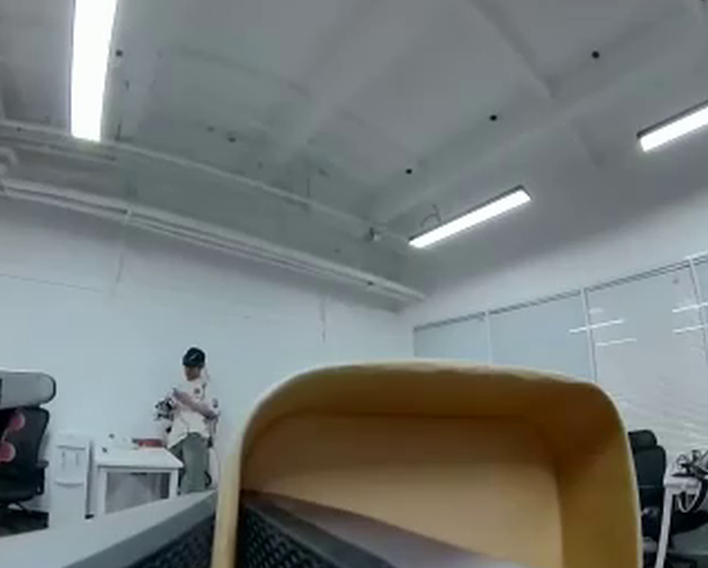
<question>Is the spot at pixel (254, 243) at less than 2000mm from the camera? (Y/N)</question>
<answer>N.</answer>
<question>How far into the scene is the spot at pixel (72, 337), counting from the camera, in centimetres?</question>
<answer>229.0cm.</answer>
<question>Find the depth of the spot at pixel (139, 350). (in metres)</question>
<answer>2.691m.</answer>
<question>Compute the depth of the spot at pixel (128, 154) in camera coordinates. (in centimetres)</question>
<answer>261.8cm.</answer>
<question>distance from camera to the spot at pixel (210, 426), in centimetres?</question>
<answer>255.3cm.</answer>
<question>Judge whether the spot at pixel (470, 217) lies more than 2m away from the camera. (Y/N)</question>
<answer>Y.</answer>
